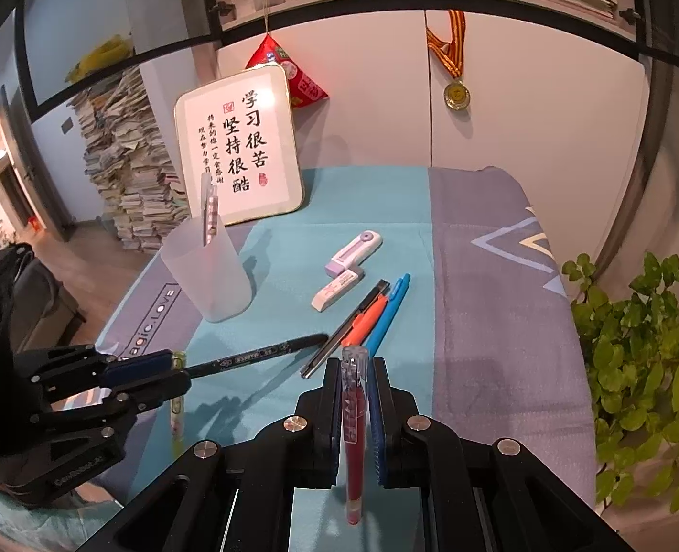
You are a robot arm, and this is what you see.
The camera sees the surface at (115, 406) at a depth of 11.1 cm.
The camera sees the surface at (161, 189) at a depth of 104.2 cm.
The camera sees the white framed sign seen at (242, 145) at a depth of 39.8 cm.
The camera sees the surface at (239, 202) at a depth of 42.7 cm.
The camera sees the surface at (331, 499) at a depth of 16.6 cm.
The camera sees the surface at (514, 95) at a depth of 45.3 cm.
